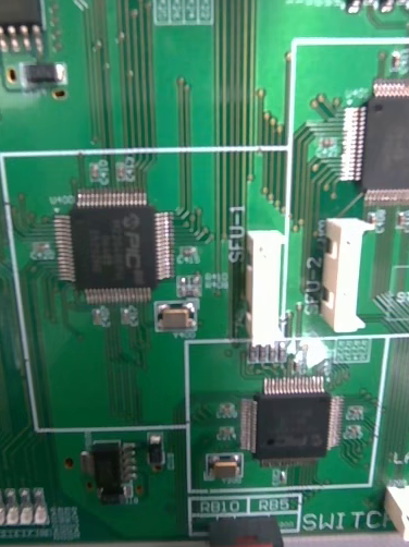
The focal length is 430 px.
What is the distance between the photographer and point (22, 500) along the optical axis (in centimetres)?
6.0

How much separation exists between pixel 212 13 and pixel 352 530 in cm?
7.2

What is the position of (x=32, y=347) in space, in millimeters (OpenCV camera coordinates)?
(-22, 9, 53)

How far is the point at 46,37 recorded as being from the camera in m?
0.04

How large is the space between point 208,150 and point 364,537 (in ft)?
0.20

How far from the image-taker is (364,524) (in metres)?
0.06

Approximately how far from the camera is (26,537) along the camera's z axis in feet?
0.20

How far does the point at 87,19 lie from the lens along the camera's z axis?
1.72 inches

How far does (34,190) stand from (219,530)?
0.05m

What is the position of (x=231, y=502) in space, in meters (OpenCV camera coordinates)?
(0.004, 0.033, 0.062)

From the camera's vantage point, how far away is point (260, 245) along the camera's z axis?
0.05 meters

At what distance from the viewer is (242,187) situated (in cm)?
4.9

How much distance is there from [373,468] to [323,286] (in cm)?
2.9

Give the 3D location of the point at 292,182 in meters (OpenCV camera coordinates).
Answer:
(0.010, -0.010, 0.050)

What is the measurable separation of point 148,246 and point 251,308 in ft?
0.05

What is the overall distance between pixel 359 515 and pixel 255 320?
0.125 ft

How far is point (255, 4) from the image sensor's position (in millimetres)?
44

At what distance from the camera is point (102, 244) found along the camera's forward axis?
4.9 cm
